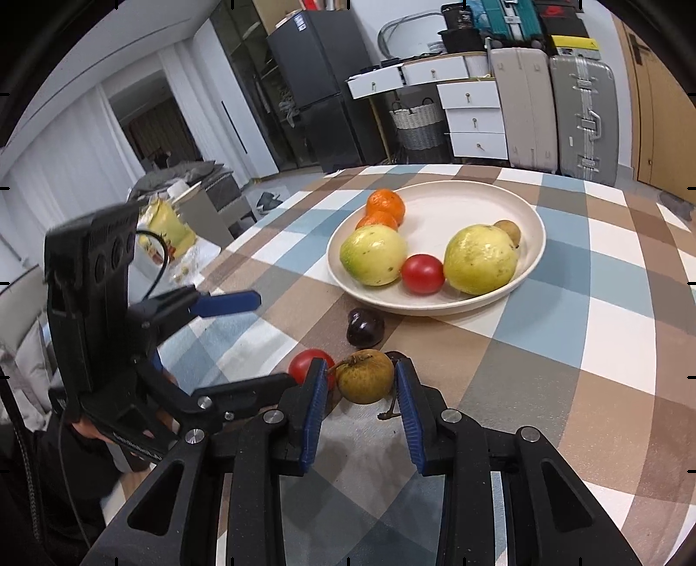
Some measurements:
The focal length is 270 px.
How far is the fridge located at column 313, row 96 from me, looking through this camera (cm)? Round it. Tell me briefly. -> 174 centimetres from the camera.
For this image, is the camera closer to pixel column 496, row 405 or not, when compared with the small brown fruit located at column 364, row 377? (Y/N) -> N
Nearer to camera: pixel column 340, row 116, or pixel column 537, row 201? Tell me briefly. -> That would be pixel column 537, row 201.
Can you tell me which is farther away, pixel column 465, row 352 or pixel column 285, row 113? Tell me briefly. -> Pixel column 285, row 113, it's more distant.
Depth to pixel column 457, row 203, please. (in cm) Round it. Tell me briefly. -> 30 centimetres or so.
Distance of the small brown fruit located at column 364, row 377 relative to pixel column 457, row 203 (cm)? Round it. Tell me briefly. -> Straight line: 27 centimetres.
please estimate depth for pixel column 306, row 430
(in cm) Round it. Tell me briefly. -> Looks like 7 centimetres.
